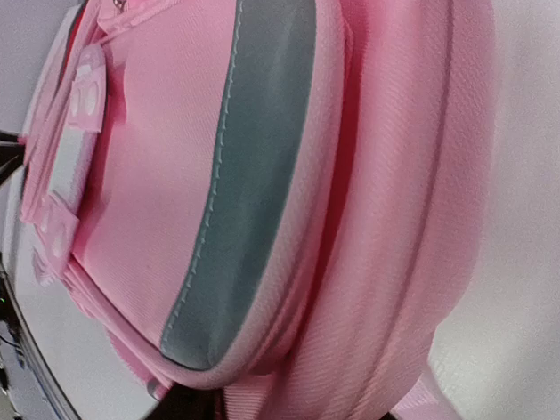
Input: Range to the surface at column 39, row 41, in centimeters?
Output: 51.6 centimeters
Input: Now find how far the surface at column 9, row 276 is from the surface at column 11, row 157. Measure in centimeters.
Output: 54.4 centimeters
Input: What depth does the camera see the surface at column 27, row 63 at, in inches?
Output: 20.2 inches
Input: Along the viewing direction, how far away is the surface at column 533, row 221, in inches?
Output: 5.3 inches
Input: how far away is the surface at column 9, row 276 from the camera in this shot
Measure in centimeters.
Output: 56.2 centimeters
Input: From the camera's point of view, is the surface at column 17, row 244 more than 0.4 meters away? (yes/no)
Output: yes
